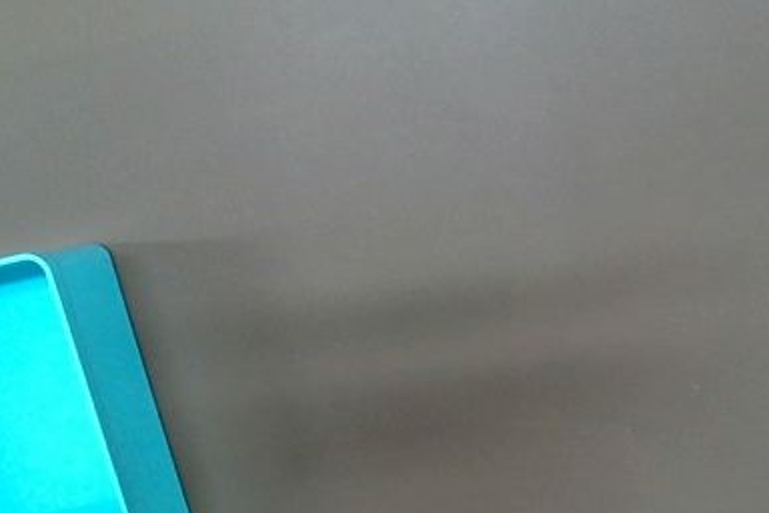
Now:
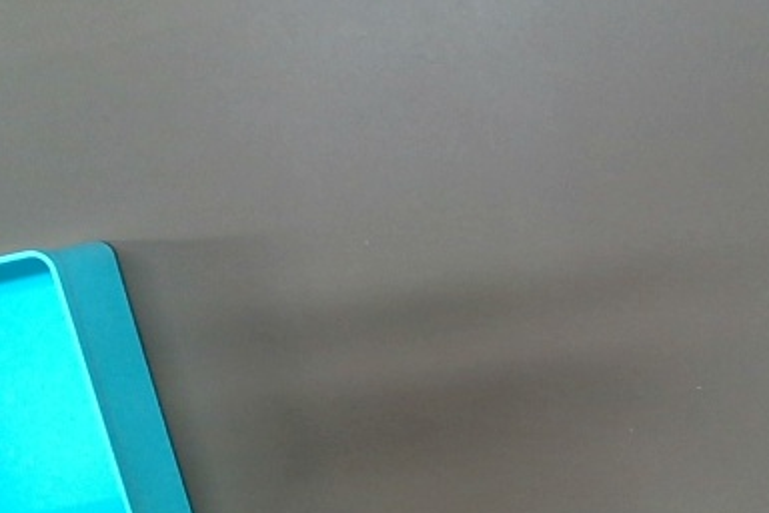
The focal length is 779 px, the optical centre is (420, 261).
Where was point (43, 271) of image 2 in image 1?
[38, 274]
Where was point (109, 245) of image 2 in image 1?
[105, 248]
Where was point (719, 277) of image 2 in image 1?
[716, 276]
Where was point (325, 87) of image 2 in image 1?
[320, 88]
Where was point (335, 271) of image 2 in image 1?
[331, 272]
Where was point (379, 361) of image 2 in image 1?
[376, 362]
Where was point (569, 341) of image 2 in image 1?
[566, 341]
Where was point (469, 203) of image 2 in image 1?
[465, 204]
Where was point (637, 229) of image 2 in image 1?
[633, 229]
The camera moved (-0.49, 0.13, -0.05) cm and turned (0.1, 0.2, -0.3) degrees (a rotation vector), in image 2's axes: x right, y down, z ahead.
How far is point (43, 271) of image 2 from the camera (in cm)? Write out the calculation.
Match in image 1: (38, 274)
Lens distortion: small
Corrected for the turn = (38, 274) rotated by (-0.1, -0.2, 0.3) degrees = (35, 273)
Parallax in x = 35 - 43 = -8 px, too small to triangulate
Depth by eye ≈ 56.5 cm
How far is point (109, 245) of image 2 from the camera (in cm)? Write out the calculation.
Match in image 1: (105, 248)
Lens distortion: small
Corrected for the turn = (105, 248) rotated by (-0.1, -0.2, 0.3) degrees = (102, 248)
Parallax in x = 102 - 109 = -7 px, too small to triangulate
Depth by eye ≈ 56.3 cm
